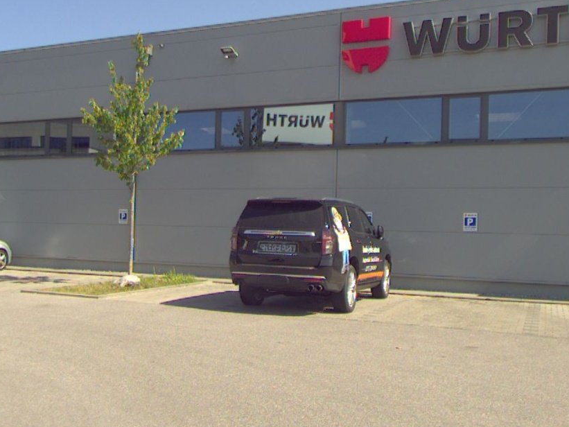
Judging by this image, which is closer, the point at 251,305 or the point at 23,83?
the point at 251,305

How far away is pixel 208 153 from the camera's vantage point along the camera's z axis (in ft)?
61.5

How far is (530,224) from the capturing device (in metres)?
16.1

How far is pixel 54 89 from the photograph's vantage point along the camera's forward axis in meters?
20.6

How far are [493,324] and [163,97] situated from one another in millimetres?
11821

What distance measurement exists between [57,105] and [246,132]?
590 cm

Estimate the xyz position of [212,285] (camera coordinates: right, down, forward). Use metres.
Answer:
(-1.67, 1.57, 15.39)

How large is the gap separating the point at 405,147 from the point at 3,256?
12.0 meters

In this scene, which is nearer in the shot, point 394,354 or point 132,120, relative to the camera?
point 394,354

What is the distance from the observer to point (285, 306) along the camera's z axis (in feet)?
38.5

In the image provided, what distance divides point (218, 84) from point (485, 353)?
1218 cm

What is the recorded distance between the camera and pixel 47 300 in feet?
37.7

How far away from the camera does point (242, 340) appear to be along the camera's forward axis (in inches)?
338

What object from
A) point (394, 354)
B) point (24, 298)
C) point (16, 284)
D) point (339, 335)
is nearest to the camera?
point (394, 354)

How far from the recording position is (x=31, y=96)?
2096cm

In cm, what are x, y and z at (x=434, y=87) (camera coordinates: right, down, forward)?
(350, -286, 1682)

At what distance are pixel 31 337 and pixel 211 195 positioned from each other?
10.8 m

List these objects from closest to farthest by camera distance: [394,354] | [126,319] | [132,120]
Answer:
[394,354]
[126,319]
[132,120]

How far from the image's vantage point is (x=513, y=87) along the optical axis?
53.7 feet

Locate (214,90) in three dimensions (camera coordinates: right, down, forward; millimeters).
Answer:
(-1967, -3256, 18753)

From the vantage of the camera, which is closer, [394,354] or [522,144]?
[394,354]

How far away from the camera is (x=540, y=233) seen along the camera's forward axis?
52.4 ft

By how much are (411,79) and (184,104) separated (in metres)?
6.20
